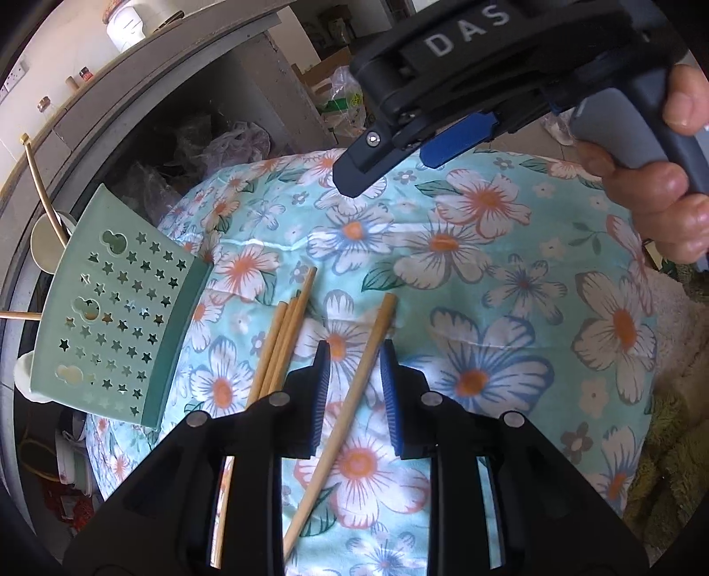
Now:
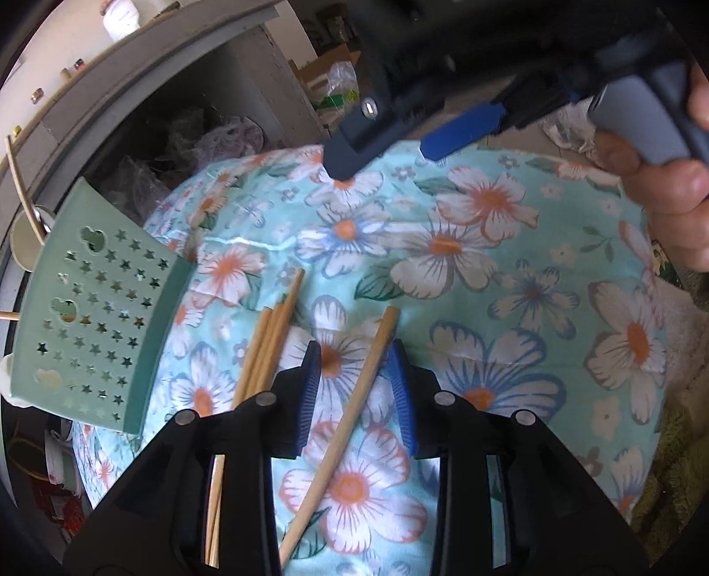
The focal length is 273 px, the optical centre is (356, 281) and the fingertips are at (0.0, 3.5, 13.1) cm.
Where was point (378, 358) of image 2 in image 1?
[378, 340]
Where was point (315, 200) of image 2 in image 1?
[324, 203]
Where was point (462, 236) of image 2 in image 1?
[459, 234]
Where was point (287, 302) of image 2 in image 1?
[301, 297]
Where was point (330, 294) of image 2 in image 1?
[340, 289]
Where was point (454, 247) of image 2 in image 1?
[452, 244]
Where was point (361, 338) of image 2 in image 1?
[365, 324]
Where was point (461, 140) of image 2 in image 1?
[457, 148]
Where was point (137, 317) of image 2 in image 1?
[156, 315]
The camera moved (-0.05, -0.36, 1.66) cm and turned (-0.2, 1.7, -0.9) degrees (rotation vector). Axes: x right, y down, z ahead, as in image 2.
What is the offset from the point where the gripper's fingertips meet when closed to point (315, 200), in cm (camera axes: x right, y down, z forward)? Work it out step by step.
Match in image 1: (324, 203)
Lens distortion: small
With the camera's turn undone = (324, 203) rotated by (0.2, -1.7, 0.9) degrees = (317, 201)
Shift in x = 317 - 315 = 2 px, too small to triangulate
Depth by eye: about 20.8 cm
Right of the camera: about -3.2 cm
Down from the camera: about -6.4 cm
From the fingertips = (right, down, depth) - fingertips = (-3.2, -6.4, 20.8) - (0.0, 3.5, 13.1) = (-3.2, -9.9, 7.7) cm
Would the fingertips close on that exact spot? no
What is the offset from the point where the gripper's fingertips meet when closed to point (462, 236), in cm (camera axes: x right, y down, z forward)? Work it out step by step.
Match in image 1: (459, 234)
Lens distortion: small
With the camera's turn undone = (459, 234) rotated by (0.2, -1.7, 0.9) degrees = (451, 235)
Shift in x = 451 - 462 = -11 px
Pixels from centre = 451 - 356 = 95 px
Depth = (focal length * move right - pixels from centre * move ahead) / shift = (273 * (-0.05) - 95 * 1.66) / (-11) = (-13.65 - 157.7) / (-11) = -171.35 / (-11) = 15.6 cm
Right of the camera: about 6.5 cm
Down from the camera: about -2.7 cm
From the fingertips = (right, down, depth) - fingertips = (6.5, -2.7, 15.6) - (0.0, 3.5, 13.1) = (6.5, -6.2, 2.5) cm
Would the fingertips close on that exact spot? no
